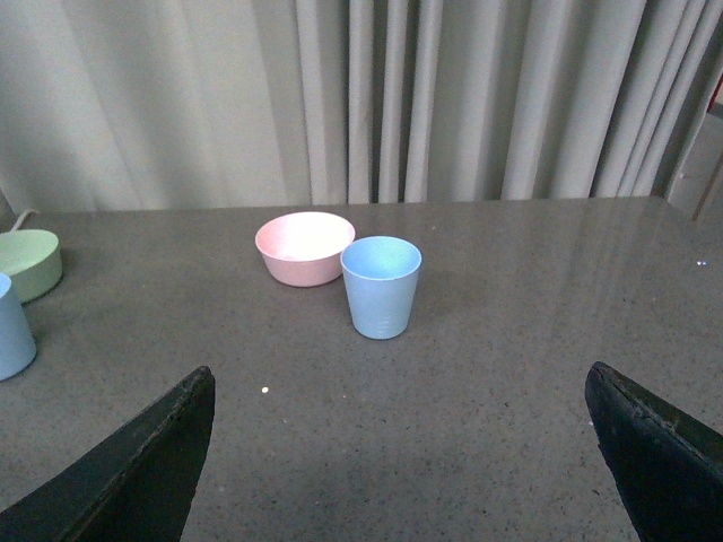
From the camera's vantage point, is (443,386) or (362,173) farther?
(362,173)

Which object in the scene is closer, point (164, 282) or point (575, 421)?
point (575, 421)

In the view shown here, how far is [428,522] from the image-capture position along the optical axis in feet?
0.98

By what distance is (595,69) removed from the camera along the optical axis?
60.3 cm

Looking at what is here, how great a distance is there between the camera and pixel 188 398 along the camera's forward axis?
0.09m

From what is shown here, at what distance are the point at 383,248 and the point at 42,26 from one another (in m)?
0.54

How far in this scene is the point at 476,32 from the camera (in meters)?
0.59

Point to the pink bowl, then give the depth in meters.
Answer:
(302, 247), 0.595 meters

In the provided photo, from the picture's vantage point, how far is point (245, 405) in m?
0.38

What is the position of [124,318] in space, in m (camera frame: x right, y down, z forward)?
(-0.257, 0.046, 0.485)

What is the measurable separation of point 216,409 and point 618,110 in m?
0.66

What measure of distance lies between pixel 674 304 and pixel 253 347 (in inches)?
18.01

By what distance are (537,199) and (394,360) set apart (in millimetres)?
453

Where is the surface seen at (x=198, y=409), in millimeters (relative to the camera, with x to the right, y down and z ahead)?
(-32, 26, 89)

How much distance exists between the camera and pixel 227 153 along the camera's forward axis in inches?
26.67

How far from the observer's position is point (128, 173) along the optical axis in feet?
2.27

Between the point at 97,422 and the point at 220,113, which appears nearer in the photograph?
the point at 97,422

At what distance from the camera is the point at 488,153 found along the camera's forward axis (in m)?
0.70
